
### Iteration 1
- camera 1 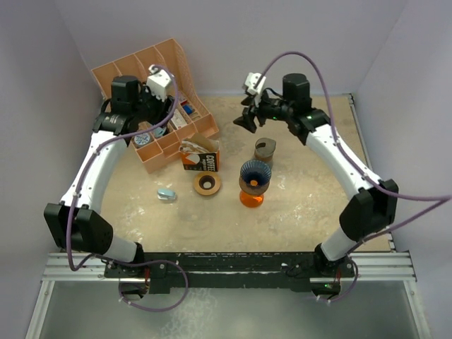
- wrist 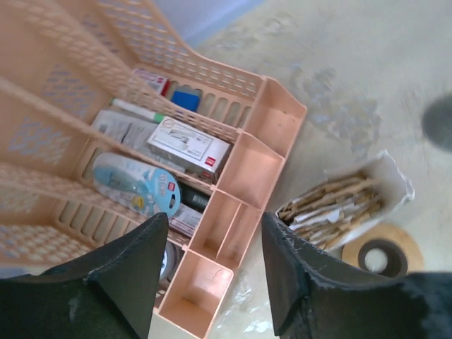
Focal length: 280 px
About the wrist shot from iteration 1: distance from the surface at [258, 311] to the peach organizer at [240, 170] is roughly 20.3cm

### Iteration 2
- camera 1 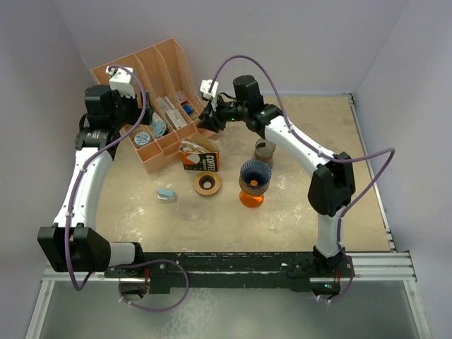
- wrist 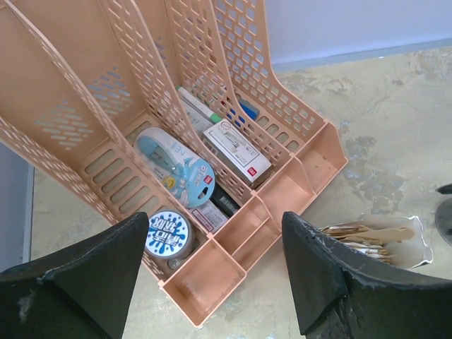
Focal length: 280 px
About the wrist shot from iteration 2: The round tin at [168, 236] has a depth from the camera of 35.7cm.
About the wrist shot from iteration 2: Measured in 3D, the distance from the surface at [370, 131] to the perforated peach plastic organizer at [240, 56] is 27.7cm.
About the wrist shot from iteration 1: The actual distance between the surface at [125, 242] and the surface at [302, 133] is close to 37.5cm.
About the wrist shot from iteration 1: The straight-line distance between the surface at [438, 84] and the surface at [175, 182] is 42.5cm.
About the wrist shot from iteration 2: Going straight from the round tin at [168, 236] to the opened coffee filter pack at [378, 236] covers 25.6cm.
